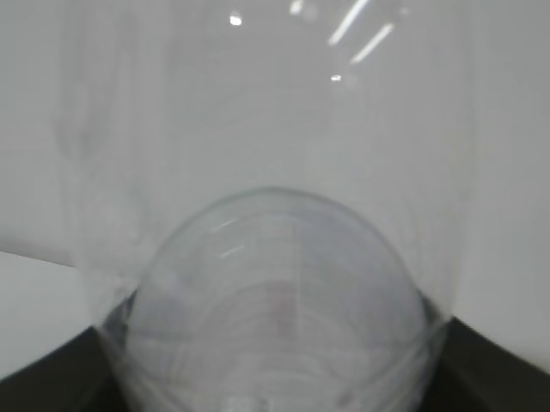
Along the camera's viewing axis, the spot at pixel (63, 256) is 413mm out.
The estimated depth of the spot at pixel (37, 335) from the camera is 328mm.
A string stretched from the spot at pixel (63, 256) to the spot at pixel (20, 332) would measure 97mm.
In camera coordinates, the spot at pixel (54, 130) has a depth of 341mm.
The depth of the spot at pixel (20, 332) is 328mm.
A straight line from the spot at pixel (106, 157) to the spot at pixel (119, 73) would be 67mm long.
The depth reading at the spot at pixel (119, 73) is 317mm.
